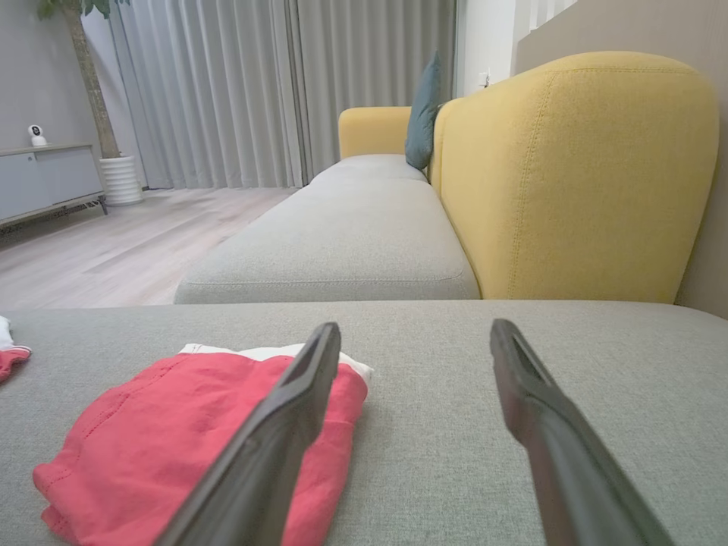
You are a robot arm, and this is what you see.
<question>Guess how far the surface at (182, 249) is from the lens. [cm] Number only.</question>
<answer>205</answer>
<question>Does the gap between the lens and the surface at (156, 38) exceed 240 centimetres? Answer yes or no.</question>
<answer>yes</answer>
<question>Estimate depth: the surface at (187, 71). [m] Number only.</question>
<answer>3.65</answer>
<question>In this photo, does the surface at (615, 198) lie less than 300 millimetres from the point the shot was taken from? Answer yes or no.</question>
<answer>no</answer>
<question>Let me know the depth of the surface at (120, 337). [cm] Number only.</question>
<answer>43</answer>
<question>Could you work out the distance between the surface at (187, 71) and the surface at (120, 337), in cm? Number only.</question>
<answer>394</answer>
